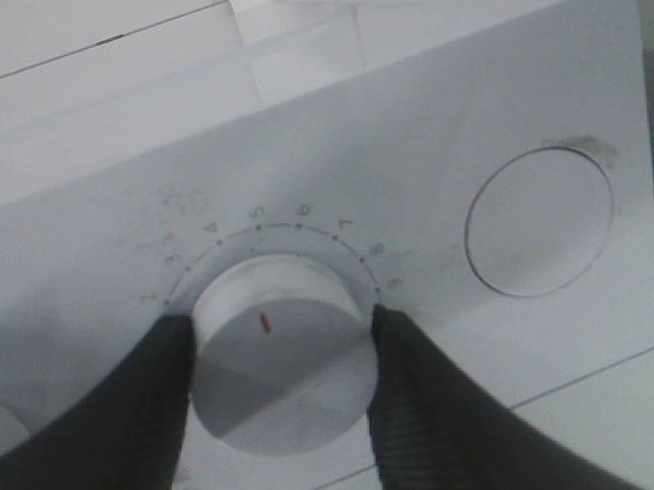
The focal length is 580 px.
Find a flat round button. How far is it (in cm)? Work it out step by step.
Location: (540, 220)
Edge pixels: (475, 273), (604, 171)
Size in the image = sqrt((604 - 475)**2 + (273 - 171)**2) = 164 px
Actual size ~ 3.6 cm
Depth = focal length * actual size / size in the image = 580 * 3.6 / 164 = 12.7 cm
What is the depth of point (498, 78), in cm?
12.2
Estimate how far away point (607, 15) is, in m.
0.123
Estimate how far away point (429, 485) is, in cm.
8.2
